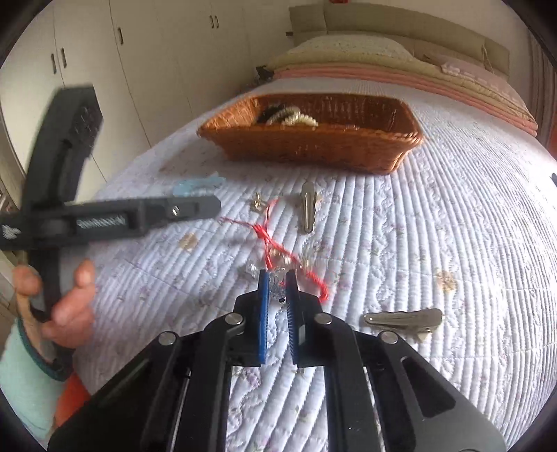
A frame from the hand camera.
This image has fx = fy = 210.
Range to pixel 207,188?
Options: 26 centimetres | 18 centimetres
26 centimetres
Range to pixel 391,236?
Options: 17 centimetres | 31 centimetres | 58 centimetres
17 centimetres
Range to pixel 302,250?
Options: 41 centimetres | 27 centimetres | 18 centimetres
18 centimetres
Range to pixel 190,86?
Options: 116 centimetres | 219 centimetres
116 centimetres
